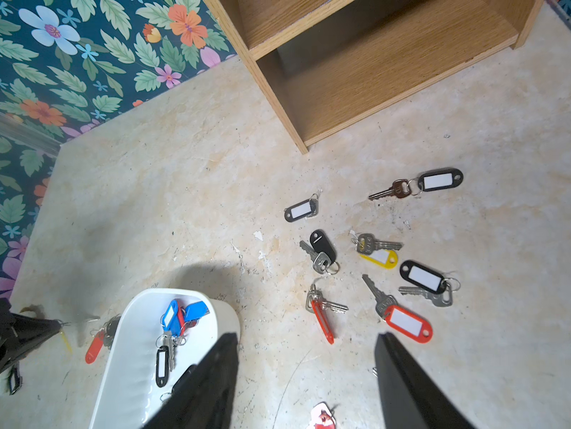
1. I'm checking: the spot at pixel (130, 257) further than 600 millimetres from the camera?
nope
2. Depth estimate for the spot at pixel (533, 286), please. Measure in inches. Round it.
The camera is 9 inches from the spot at pixel (533, 286).
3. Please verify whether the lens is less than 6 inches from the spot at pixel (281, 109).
nope
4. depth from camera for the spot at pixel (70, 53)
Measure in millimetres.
The spot at pixel (70, 53) sits about 540 millimetres away.
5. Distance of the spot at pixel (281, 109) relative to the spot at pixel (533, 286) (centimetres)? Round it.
The distance is about 32 centimetres.
